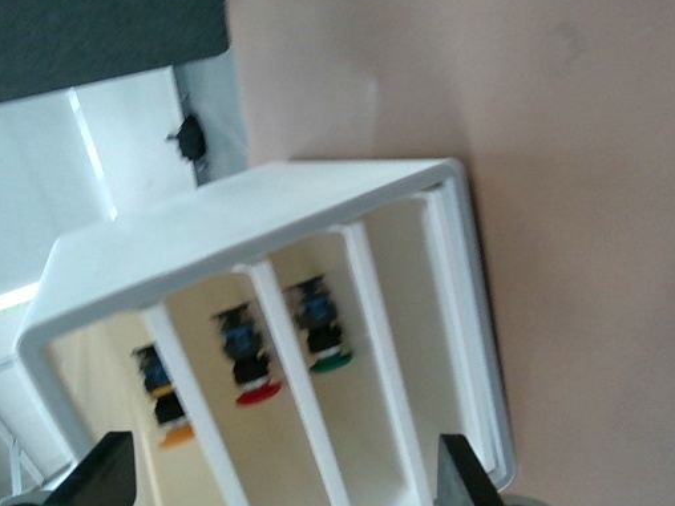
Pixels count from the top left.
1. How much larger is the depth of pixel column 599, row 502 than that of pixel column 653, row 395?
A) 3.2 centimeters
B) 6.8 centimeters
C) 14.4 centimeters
B
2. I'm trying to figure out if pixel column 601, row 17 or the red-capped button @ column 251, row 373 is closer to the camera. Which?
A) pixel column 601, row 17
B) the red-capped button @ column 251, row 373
A
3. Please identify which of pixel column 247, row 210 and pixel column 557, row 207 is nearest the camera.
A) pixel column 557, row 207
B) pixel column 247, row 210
A
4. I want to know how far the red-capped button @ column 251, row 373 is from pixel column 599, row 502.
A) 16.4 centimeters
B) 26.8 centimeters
B
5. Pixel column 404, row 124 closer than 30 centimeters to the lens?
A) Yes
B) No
B
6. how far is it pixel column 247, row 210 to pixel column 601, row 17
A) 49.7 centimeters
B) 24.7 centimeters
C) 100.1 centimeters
B
